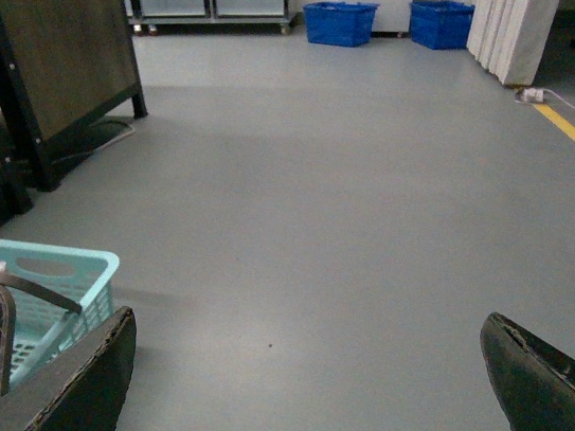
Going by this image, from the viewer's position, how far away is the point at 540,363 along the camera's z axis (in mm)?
80

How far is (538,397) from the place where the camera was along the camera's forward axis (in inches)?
3.18

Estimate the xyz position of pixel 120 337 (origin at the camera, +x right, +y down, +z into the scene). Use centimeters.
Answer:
(-3.5, 2.6, 8.6)

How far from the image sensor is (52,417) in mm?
65

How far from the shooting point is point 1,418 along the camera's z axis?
0.203 feet

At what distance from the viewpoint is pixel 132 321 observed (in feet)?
0.315

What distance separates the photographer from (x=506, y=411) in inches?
3.55

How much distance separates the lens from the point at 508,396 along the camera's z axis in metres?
0.089

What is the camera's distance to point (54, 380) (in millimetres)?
70

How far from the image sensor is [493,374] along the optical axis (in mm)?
95
